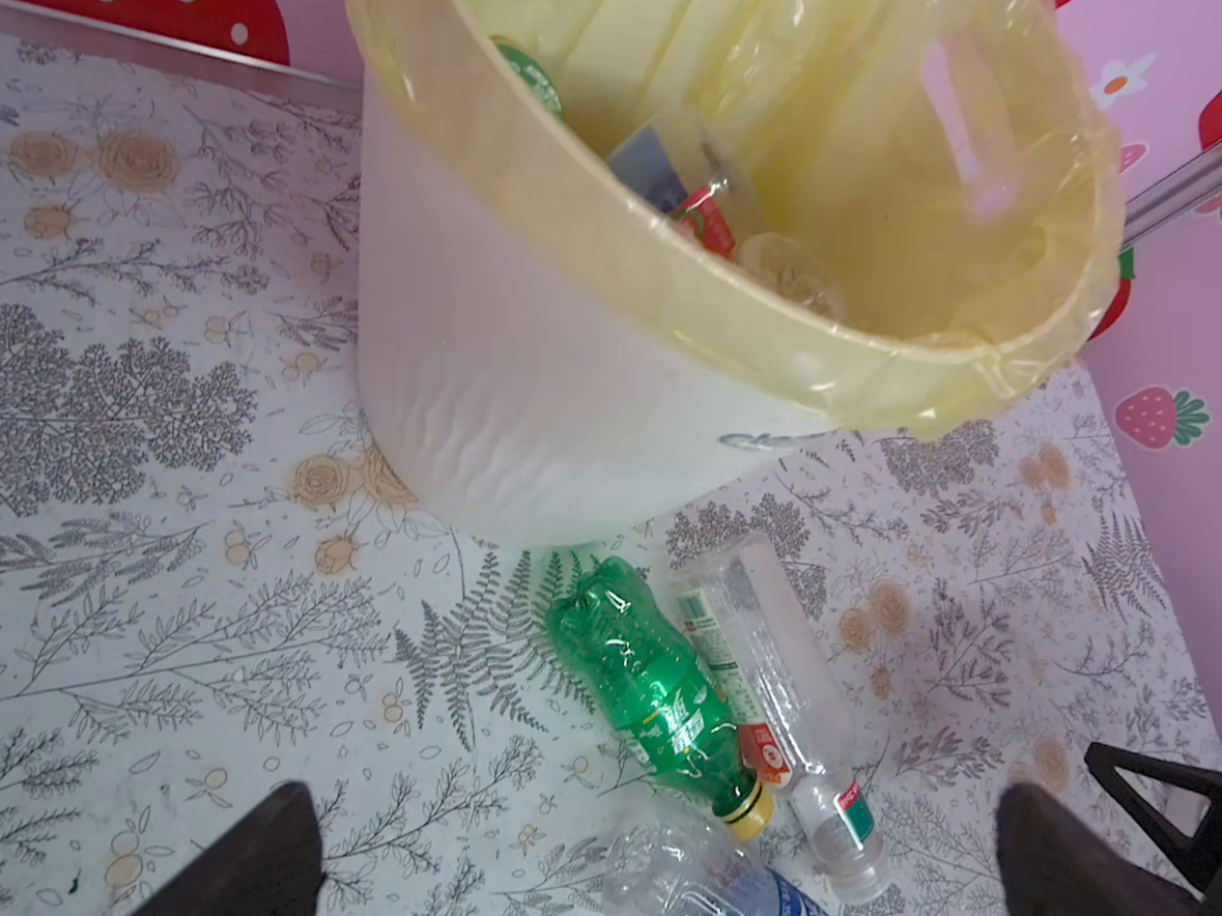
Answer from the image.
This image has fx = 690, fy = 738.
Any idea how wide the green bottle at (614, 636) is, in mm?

Somewhere near 51 mm.

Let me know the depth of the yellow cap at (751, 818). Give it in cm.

I'd estimate 38.7 cm.

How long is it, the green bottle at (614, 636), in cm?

It comes to about 16.4 cm.

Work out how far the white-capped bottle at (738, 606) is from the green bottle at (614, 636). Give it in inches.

Best guess: 3.0 in.

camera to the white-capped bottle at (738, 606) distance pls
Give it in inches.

About 15.9 in from the camera.

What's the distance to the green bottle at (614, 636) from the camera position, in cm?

37.1 cm, roughly.

